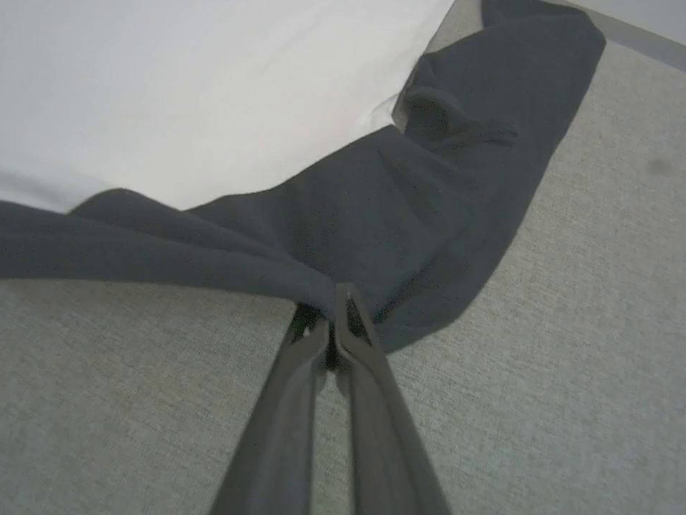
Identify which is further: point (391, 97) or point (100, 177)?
point (391, 97)

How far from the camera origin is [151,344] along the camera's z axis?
0.13 metres

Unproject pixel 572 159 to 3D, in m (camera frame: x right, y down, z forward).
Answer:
(0.122, -0.052, 0.195)

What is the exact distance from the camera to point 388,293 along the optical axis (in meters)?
0.15

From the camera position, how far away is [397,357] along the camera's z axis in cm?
14.5

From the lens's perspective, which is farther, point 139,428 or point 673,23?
point 673,23

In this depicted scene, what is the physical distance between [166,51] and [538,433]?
0.27 metres

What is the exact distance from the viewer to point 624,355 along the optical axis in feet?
0.50

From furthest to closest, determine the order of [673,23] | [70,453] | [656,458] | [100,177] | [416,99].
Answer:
[673,23] → [416,99] → [100,177] → [656,458] → [70,453]

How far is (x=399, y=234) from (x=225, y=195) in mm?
86

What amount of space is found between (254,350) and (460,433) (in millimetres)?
84

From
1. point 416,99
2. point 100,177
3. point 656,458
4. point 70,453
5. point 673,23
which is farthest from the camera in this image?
point 673,23

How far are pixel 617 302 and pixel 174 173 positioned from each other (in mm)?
215

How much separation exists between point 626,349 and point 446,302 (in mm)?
78

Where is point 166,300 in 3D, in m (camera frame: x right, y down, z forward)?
(-0.072, 0.018, 0.138)

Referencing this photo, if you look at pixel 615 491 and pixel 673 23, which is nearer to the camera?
pixel 615 491

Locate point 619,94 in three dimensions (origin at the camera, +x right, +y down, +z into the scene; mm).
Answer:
(175, -103, 229)

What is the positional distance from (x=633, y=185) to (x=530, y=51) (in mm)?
97

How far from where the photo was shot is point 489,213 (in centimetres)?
17.0

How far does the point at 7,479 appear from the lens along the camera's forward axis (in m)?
0.11

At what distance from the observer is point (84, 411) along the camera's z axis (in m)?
0.12

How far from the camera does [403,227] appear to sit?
0.533 ft

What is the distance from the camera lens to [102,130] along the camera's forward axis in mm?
173
